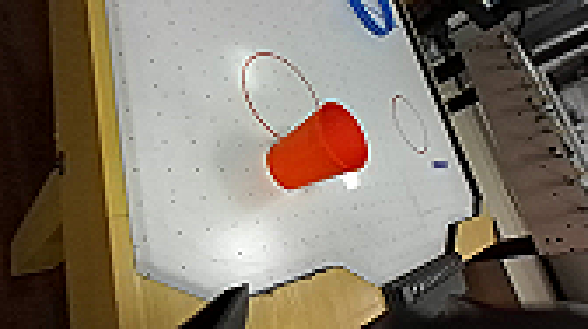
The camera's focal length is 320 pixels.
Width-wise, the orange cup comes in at 0.055 meters.
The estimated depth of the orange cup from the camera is 0.279 meters.
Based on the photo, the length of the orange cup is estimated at 0.100 meters.
